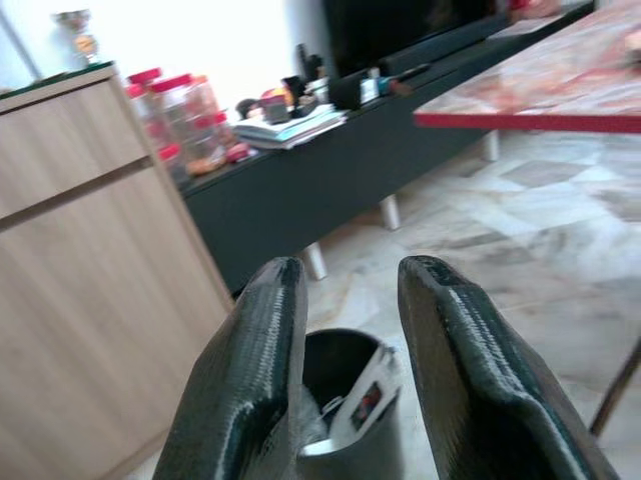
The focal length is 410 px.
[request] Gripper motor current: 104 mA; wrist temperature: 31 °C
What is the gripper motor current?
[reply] The gripper motor current is 104 mA.
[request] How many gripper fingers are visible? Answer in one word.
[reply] Two
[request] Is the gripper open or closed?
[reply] It is open.
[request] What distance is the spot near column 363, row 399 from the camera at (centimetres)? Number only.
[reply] 76.3
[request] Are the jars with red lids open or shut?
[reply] They are shut.
